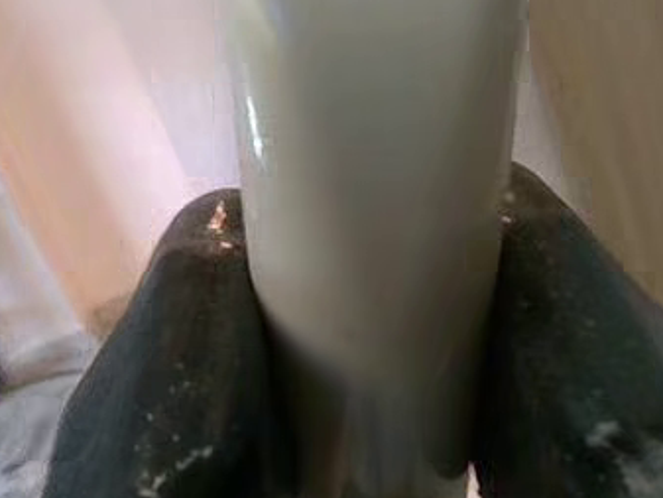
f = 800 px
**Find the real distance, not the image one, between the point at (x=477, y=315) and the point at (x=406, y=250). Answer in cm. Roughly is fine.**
Roughly 1cm.

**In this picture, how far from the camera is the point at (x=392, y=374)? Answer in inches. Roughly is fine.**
3in from the camera.

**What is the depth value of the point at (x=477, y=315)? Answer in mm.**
Close to 66mm.

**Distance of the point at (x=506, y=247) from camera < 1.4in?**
no

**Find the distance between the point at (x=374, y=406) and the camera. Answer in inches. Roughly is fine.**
About 3in from the camera.

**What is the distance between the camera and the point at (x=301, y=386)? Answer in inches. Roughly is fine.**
3in or so.

